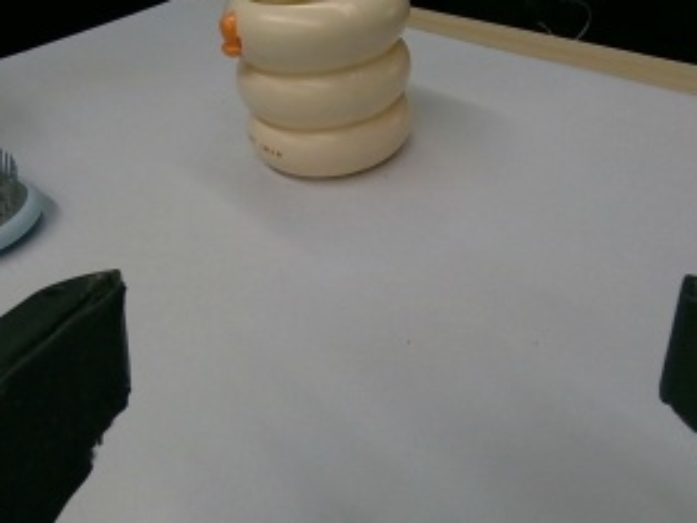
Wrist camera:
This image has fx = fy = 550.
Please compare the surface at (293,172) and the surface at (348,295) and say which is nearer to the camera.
the surface at (348,295)
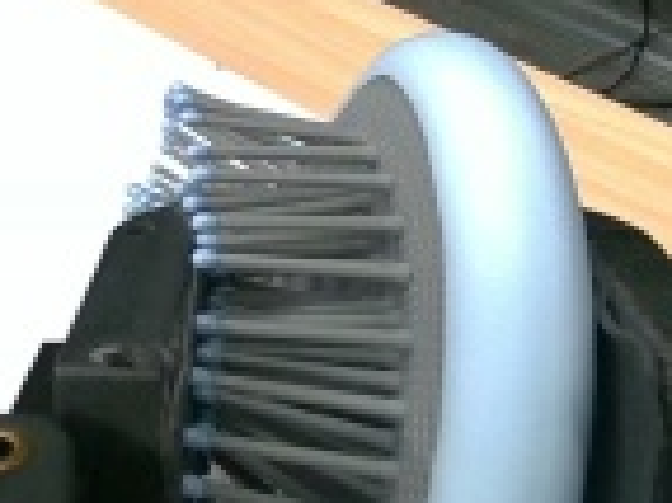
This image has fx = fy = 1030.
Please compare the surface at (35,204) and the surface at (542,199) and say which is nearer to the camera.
the surface at (542,199)
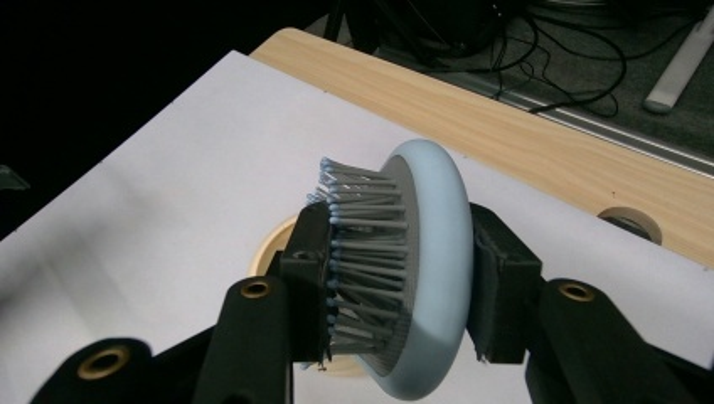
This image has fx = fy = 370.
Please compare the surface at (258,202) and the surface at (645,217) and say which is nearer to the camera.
the surface at (645,217)
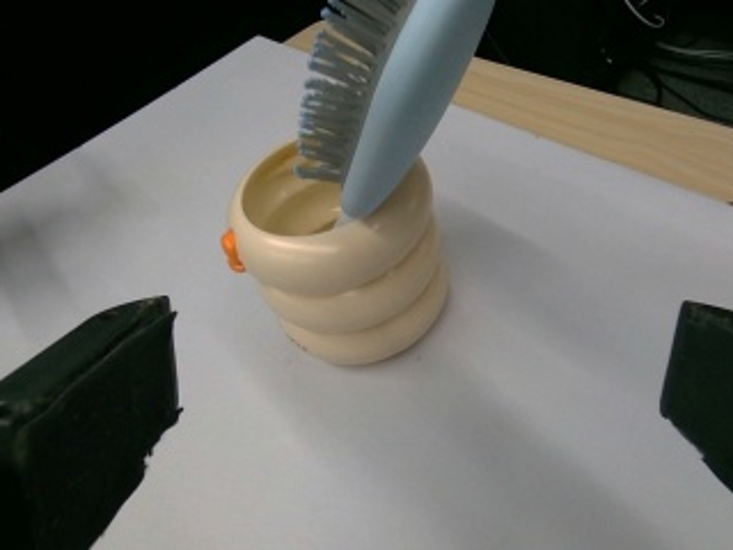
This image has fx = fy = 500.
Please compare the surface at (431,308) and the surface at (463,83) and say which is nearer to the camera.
the surface at (431,308)
